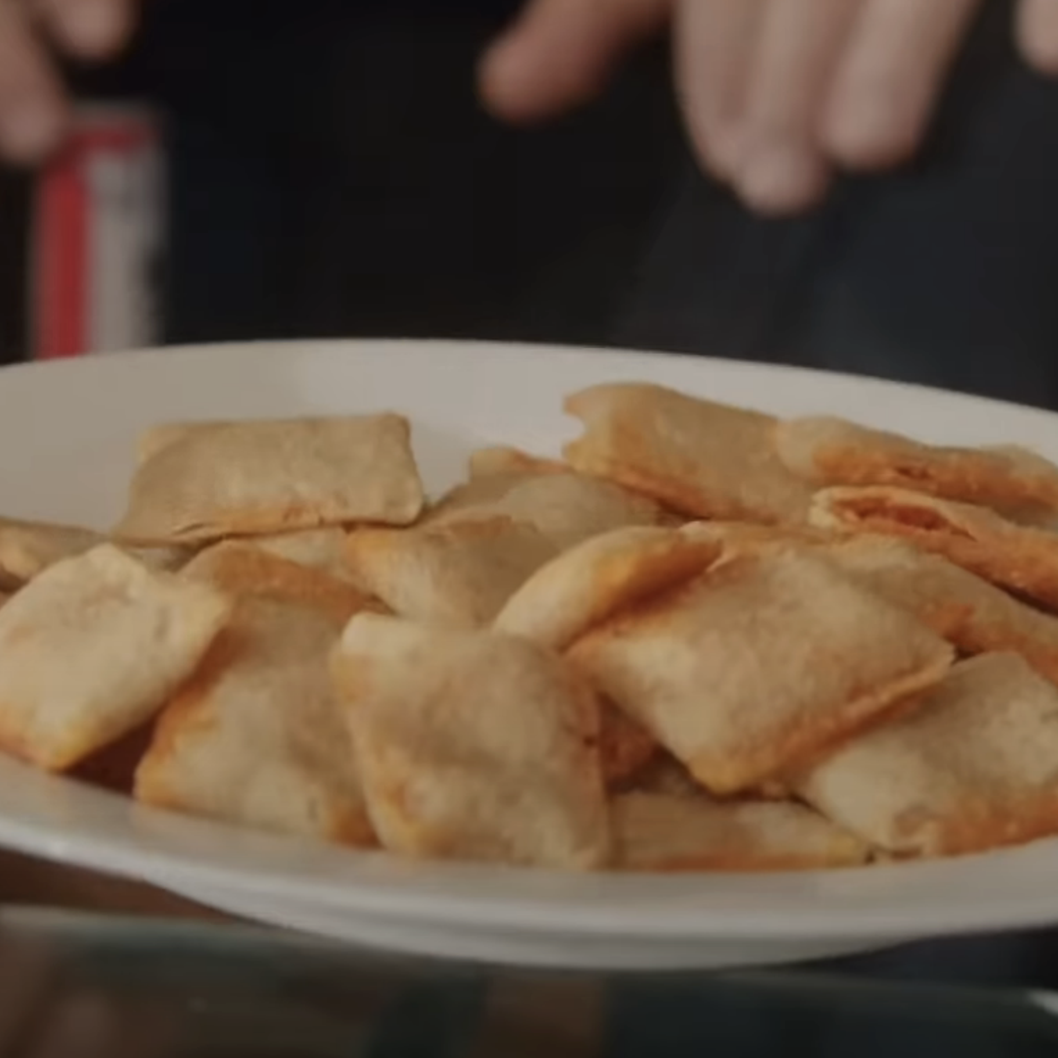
straight-line distance the golden fried pizza roll located at (760,663) to the spot at pixel (649,596): 0.022 m
the golden fried pizza roll located at (760,663) z distance from camera: 0.453 m
the spot at pixel (513,753) distance from lens: 0.435 m
line length the spot at pixel (739,470) to the spot at pixel (222,372): 0.098 m
the spot at pixel (222,372) observed depth: 0.582 m
sensor-to-spot at pixel (649,596) distance: 0.468 m
